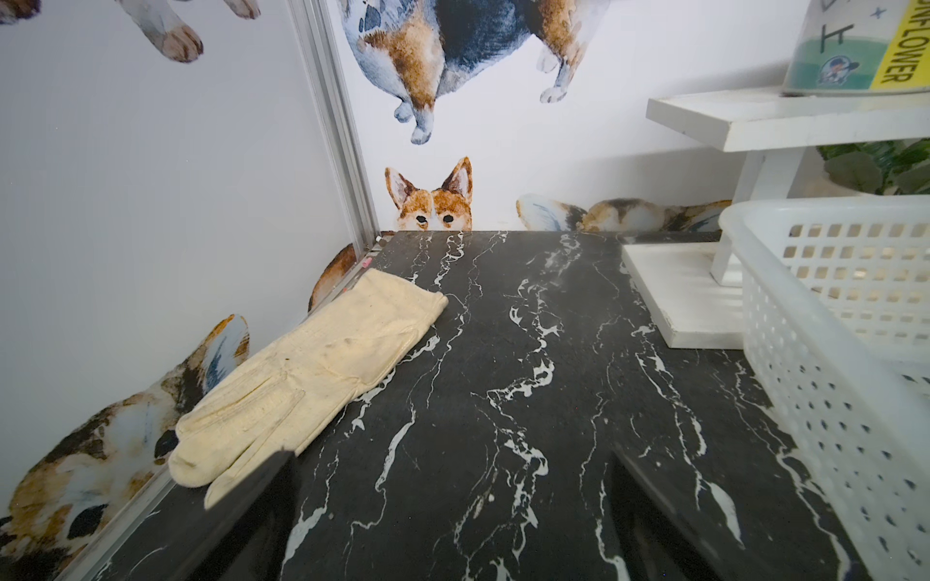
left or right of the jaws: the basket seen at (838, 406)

Right.

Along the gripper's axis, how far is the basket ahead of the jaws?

3.8 cm.

